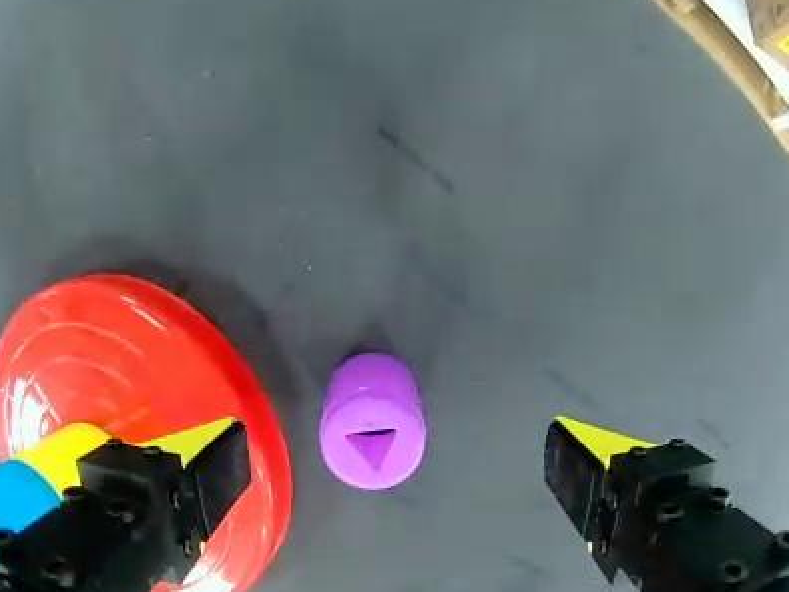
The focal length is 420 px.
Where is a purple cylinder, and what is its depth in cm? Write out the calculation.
Location: (373, 419)
Endpoints: (321, 421), (423, 421)
Size in pixels = 423 - 321 = 102 px
Actual size ≈ 2.9 cm
Depth = focal length · actual size / size in pixels = 420 · 2.9 / 102 = 11.9 cm
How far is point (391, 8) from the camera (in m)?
0.170
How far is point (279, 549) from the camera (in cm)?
16.3
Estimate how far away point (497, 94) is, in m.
0.173
